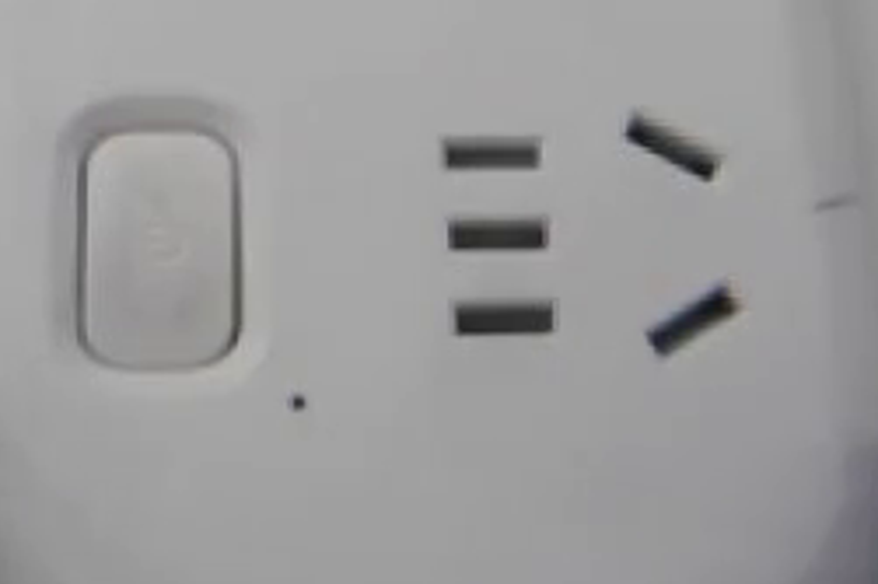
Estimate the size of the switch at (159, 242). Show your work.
Physical span ≈ 1.7 cm
Edges: (159, 131), (159, 368)
Apparent span = 368 - 131 = 237 px
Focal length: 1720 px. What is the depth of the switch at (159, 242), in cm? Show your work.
Distance from the camera = focal length × physical span / apparent span = 1720 × 1.7 / 237 = 12.3 cm
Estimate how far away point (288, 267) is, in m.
0.12
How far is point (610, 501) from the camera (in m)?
0.12
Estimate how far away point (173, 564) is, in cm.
11.3
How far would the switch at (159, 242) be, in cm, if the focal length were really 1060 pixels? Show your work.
Distance from the camera = focal length × physical span / apparent span = 1060 × 1.7 / 237 = 7.6 cm
